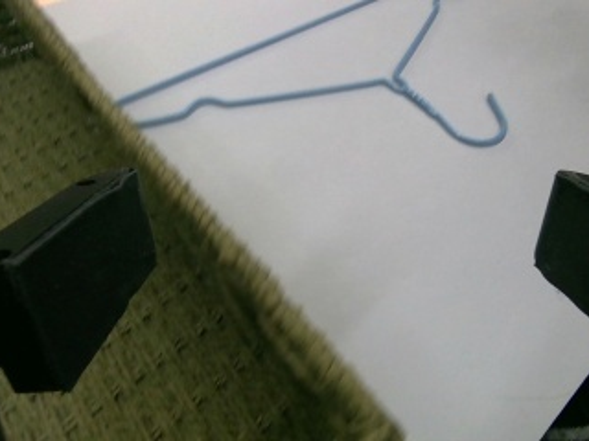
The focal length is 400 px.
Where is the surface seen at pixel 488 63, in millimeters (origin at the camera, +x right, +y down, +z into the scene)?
(172, -140, 341)

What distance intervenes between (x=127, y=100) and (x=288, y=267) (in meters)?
0.185

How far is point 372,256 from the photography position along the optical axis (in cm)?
23.3

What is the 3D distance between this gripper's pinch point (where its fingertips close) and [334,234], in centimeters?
13.6

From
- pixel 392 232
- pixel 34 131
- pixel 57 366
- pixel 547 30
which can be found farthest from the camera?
pixel 547 30

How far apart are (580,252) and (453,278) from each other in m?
0.158

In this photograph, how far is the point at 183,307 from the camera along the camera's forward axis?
0.706 ft

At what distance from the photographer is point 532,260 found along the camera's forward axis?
0.232 metres

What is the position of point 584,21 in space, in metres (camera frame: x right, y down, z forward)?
(0.295, -0.203, 0.383)

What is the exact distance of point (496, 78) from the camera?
33.0 centimetres

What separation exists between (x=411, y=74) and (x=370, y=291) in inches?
8.07

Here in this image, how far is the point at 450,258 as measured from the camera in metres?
0.233

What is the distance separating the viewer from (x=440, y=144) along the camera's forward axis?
0.286 m

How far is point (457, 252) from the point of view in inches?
9.26

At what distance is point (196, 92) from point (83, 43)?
0.118m

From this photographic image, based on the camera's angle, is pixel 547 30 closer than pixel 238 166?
No

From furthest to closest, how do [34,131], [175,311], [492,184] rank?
[34,131] → [492,184] → [175,311]

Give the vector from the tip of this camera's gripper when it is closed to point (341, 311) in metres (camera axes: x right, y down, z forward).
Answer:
(0.013, 0.054, 0.107)

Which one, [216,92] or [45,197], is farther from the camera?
[216,92]

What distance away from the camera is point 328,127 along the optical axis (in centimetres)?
29.4

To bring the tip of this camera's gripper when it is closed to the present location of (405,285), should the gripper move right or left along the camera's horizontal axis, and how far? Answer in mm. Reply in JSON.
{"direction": "right", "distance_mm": 51}

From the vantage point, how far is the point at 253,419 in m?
0.185

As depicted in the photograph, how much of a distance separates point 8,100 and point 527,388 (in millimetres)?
384

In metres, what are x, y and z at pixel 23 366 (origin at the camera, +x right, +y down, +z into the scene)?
(-0.041, 0.022, 0.064)

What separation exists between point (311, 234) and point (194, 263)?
0.230 feet

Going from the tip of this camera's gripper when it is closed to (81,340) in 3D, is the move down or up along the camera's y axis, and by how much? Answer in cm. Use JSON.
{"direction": "down", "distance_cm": 2.5}

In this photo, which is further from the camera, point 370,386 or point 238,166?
point 238,166
